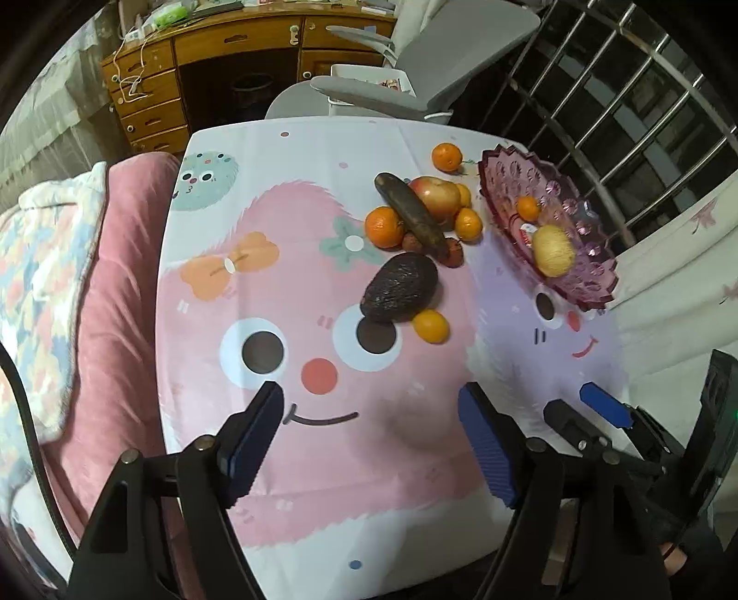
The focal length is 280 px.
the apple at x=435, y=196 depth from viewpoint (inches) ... 11.5
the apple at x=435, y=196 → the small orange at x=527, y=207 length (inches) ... 7.2
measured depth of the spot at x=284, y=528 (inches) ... 8.0
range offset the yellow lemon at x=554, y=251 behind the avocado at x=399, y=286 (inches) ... 2.2
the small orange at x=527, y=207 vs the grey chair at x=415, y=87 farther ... grey chair
